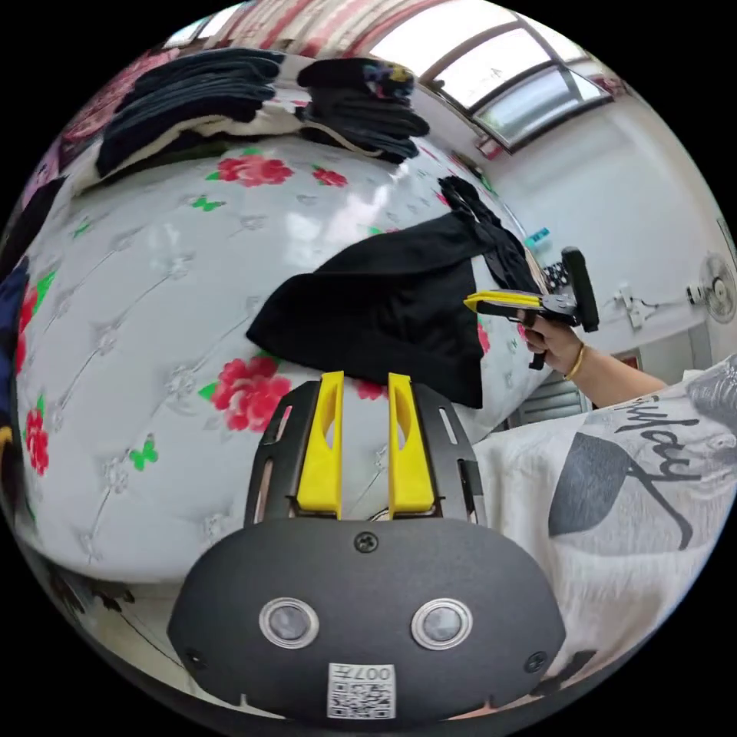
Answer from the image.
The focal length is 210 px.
**Which one is less deep in the scene, pixel column 388, row 213 or pixel column 337, row 257?**
Pixel column 337, row 257.

**Depth reading at pixel column 214, row 261?**
Approx. 7.3 inches.

**Distance of pixel column 274, row 394 from the lens?**
Approx. 7.7 inches.

**Relative to the camera, is pixel column 332, row 240 nearer than pixel column 222, row 284? (yes/no)**
No.

**Say the depth of pixel column 227, row 227.**
Approx. 7.8 inches.

